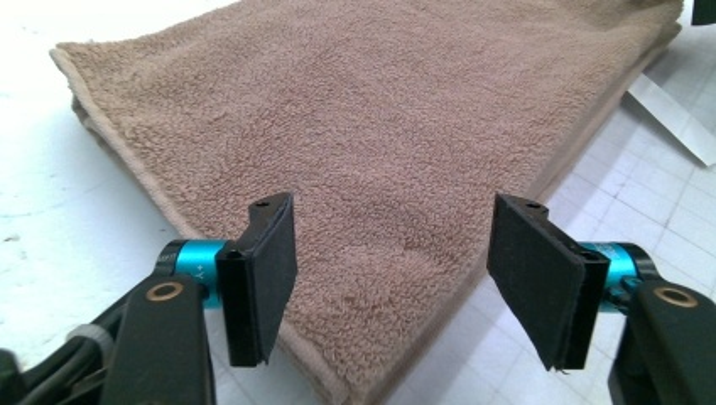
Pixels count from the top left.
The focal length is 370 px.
Q: Tell me how far into the scene point (647,226) sits, measured from the camera. Reply in plain English.
A: Approximately 0.170 m.
Q: Report the depth value at point (10,135). Reply in plain English.
A: Close to 0.176 m.
Q: How far is point (298,306) from me, looking through this camera? Reply in plain English.
A: 0.100 m from the camera.
Q: Point (453,368) vs point (80,54), which is nearer the lens? Reply in plain English.
A: Point (453,368) is closest.
Q: How far into the scene is point (43,130), counting from the camera? Reply in plain English.
A: Depth: 0.179 m.
